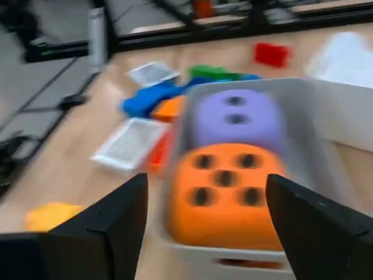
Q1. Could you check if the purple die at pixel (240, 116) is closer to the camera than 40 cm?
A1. Yes

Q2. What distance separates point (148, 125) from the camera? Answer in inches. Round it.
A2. Around 14 in.

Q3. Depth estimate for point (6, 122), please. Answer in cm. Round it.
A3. It's 209 cm away.

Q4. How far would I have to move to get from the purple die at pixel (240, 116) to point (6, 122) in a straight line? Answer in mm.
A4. Close to 2443 mm.

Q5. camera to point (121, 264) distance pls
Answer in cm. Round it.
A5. Depth: 7 cm.

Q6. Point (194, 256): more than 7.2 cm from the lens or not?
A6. Yes

